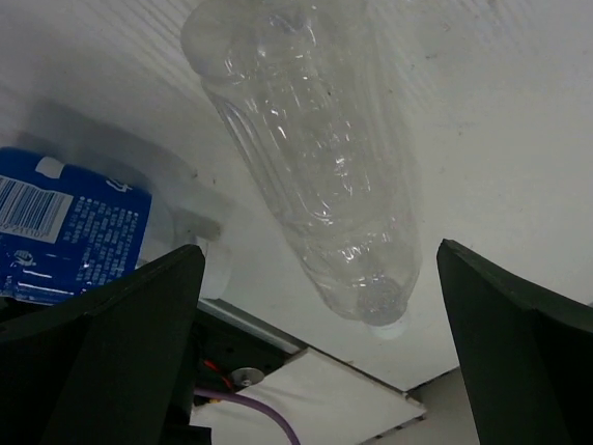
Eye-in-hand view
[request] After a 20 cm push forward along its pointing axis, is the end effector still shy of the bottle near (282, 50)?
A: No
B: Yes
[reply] A: No
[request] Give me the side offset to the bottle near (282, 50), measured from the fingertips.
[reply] 1.7 cm to the left.
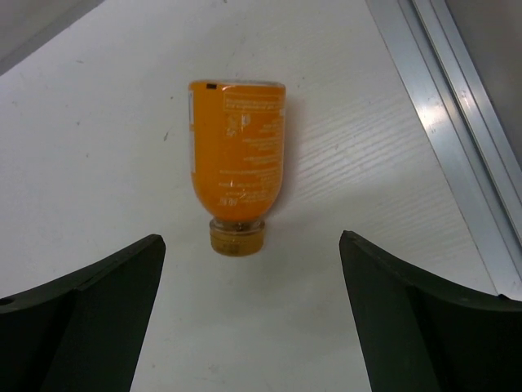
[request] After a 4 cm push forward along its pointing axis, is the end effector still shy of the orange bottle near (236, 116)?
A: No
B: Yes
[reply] B: Yes
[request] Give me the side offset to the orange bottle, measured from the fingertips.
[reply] 0.9 cm to the left.
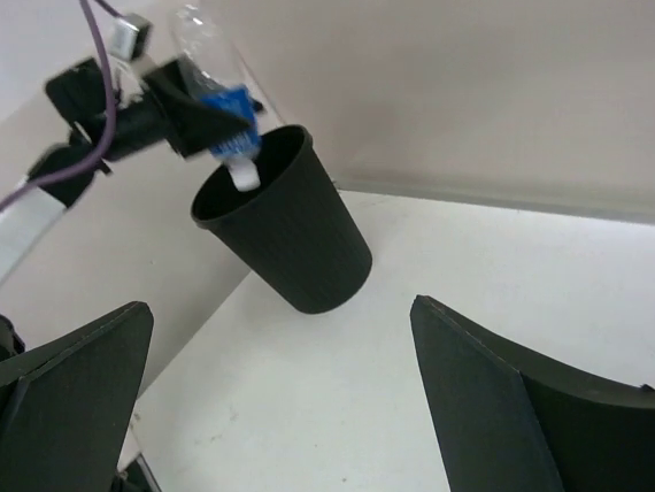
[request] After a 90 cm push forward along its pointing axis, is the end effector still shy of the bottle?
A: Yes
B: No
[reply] B: No
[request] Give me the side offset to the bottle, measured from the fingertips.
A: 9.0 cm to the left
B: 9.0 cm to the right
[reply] A: 9.0 cm to the left
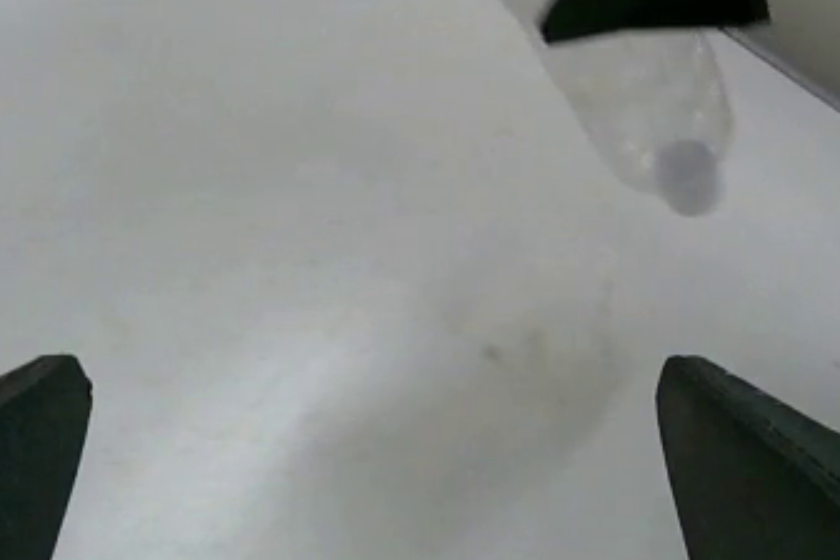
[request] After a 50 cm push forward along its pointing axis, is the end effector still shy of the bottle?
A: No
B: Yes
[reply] A: No
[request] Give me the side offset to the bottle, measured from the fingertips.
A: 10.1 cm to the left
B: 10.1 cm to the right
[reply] B: 10.1 cm to the right
